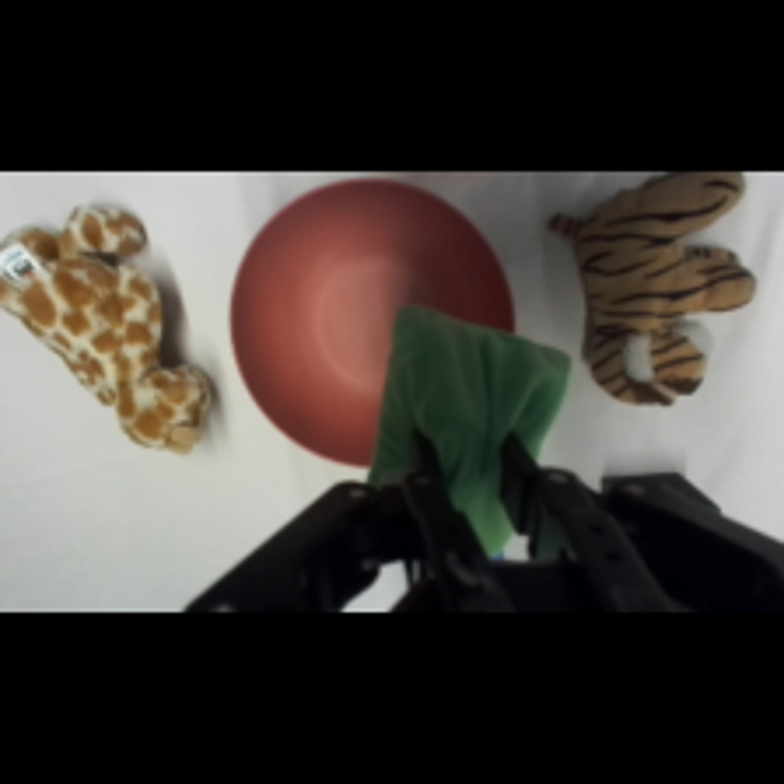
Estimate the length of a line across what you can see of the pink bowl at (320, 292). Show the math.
True size ≈ 17.5 cm
Edges: (255, 402), (458, 214)
Size in pixels = √((458 − 255)² + (402 − 214)²) = 277 px
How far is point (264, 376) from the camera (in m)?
0.29
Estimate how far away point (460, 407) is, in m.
0.15
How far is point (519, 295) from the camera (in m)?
0.30
